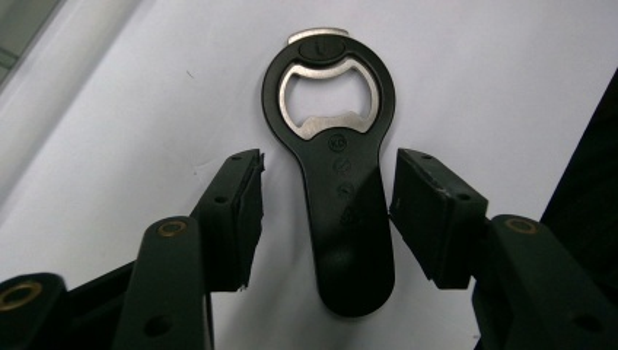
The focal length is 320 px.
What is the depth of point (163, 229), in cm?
6.3
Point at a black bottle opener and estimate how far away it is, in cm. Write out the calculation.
Pixel: (333, 143)
Endpoints: (328, 29), (328, 306)
Span in pixels = 306 − 29 = 277 px
Real span ≈ 9.6 cm
Distance from the camera = focal length × real span / span in pixels = 320 × 9.6 / 277 = 11.1 cm
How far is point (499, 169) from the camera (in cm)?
12.1
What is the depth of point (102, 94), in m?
0.111
